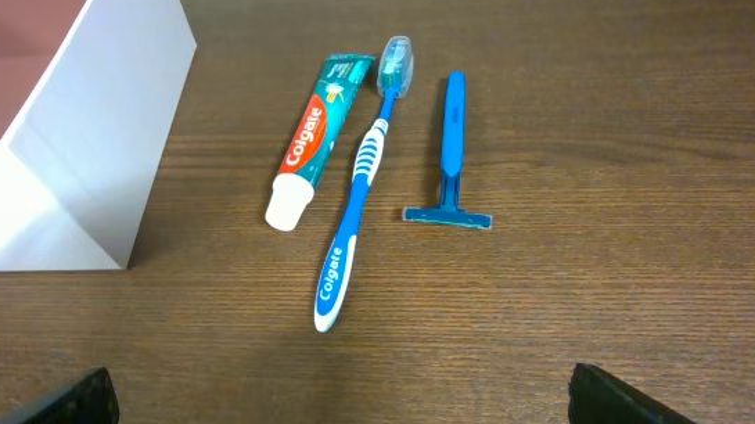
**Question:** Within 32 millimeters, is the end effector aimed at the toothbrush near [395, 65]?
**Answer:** No

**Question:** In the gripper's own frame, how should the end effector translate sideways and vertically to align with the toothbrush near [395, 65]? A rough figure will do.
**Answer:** Right by 37 millimeters, up by 48 millimeters

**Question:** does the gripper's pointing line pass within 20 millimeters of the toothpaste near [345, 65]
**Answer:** No

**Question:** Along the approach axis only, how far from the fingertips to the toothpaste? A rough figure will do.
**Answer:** 235 millimeters

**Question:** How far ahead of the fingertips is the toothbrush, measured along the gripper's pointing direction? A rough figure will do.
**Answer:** 215 millimeters

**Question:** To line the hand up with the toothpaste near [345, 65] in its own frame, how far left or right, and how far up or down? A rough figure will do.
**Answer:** Right by 8 millimeters, up by 46 millimeters

